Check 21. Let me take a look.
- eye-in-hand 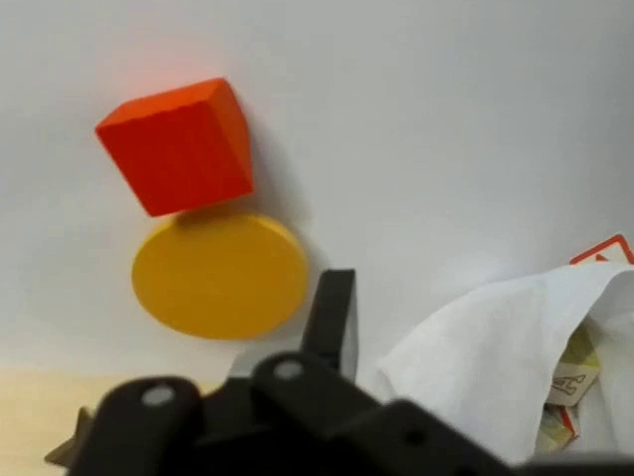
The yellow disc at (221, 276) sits 31 centimetres from the camera.
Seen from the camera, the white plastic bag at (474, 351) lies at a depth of 29 centimetres.
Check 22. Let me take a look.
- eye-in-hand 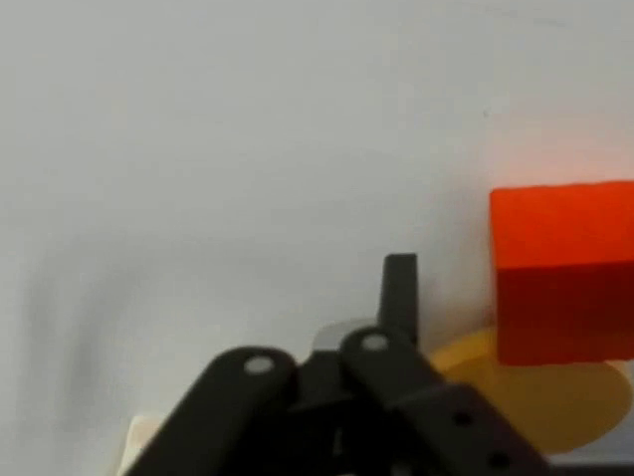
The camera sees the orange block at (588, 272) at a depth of 15 centimetres.
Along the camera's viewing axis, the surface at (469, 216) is 18 centimetres out.
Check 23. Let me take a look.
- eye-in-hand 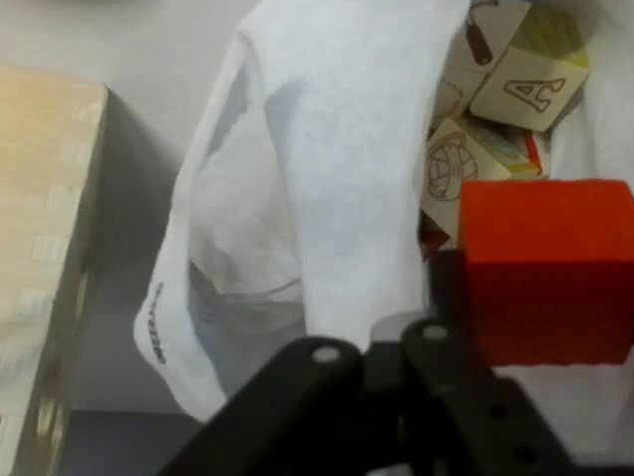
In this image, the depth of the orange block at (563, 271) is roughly 14 centimetres.
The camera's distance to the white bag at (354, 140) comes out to 16 centimetres.
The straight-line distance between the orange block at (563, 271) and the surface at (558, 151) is 12 centimetres.
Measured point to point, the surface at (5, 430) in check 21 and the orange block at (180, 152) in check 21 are 17 centimetres apart.
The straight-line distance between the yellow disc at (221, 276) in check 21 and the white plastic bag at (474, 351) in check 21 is 11 centimetres.
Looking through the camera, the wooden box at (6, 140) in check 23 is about 25 centimetres away.
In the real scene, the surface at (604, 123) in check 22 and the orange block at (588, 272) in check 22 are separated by 3 centimetres, point to point.
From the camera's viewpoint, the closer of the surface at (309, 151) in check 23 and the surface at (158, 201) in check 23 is the surface at (309, 151) in check 23.
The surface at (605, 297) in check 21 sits 29 centimetres from the camera.
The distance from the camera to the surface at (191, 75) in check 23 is 27 centimetres.
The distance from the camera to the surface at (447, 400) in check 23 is 10 centimetres.
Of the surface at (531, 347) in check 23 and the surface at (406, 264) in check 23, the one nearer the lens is the surface at (531, 347) in check 23.
